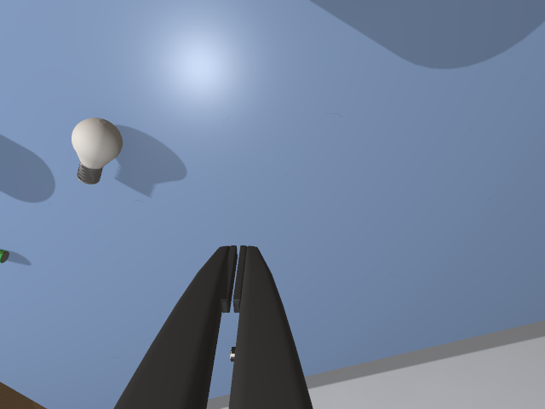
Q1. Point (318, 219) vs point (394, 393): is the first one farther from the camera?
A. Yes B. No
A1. B. No

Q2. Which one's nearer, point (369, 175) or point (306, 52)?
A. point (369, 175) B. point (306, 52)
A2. B. point (306, 52)

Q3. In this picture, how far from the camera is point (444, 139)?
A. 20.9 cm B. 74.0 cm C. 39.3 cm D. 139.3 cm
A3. A. 20.9 cm

